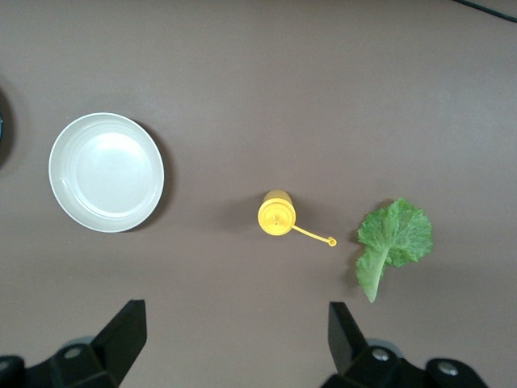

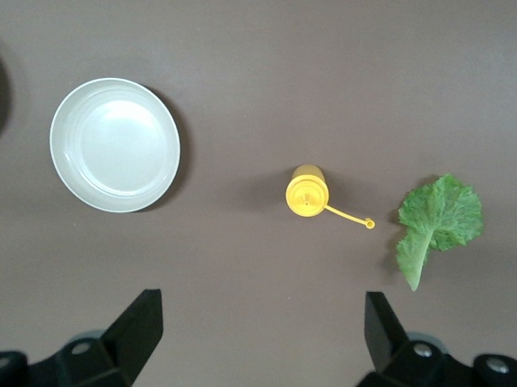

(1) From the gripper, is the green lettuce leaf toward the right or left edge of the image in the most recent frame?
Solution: right
